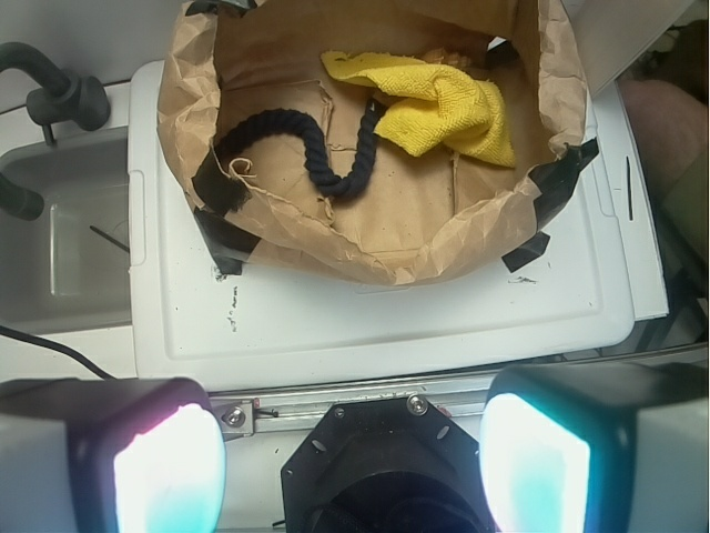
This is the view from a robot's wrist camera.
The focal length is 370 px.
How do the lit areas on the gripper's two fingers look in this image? They are very bright and washed out to white, with pink and cyan tints.
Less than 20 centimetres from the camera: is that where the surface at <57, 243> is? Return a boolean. False
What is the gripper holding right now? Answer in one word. Nothing
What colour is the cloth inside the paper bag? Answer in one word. Yellow
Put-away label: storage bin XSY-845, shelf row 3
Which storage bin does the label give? The label gives storage bin XSY-845.
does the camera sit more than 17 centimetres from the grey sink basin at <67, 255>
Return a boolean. True
